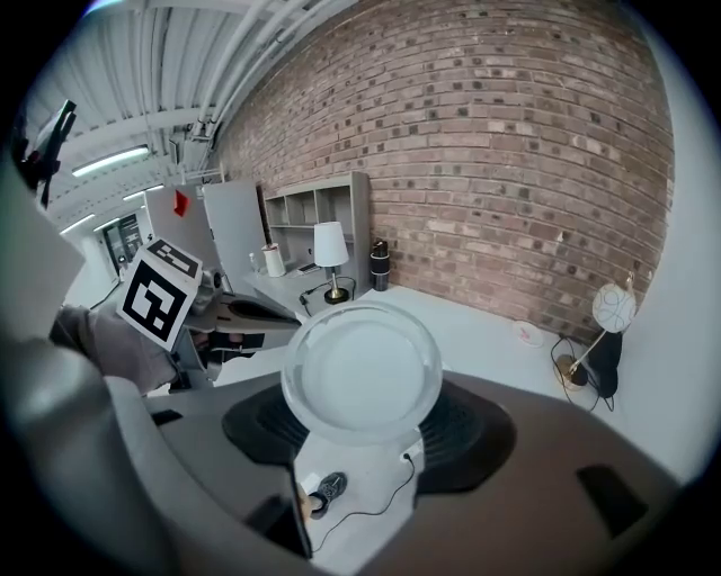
Question: Depth of the surface at (451, 240) minus depth of the surface at (518, 237)? [mm] Tell me briefly.
Answer: Roughly 168 mm farther from the camera.

Question: From this vantage point, how far off is the surface at (260, 370)? [mm] Answer in a sentence.
Answer: The camera is 486 mm from the surface at (260, 370).

Question: How far from the camera would you say the surface at (484, 236) is? [mm] Tell me briefly.
Answer: Roughly 576 mm.

Question: Is the surface at (294, 183) in front of the surface at (368, 384), as seen from the camera?
Answer: Nope.

Question: Tell me the distance from the viewpoint to the surface at (274, 159). [mm] Tell me briefly.
Answer: Close to 1098 mm.

